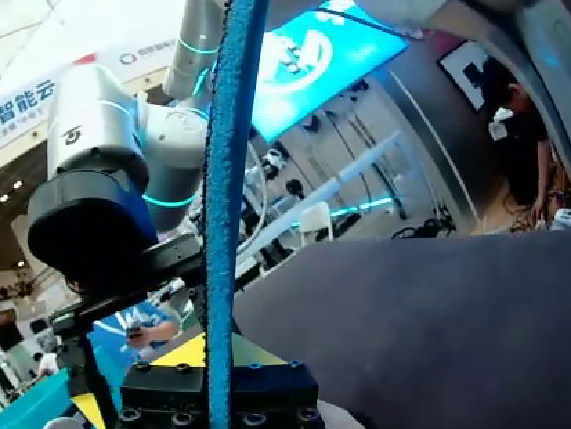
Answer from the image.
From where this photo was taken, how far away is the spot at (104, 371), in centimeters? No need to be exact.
48

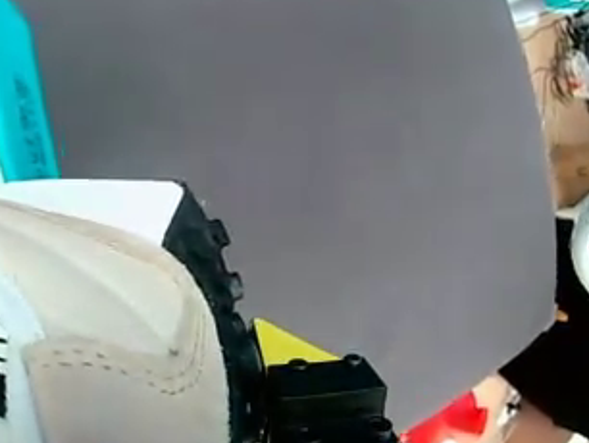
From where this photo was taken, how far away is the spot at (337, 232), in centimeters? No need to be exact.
42

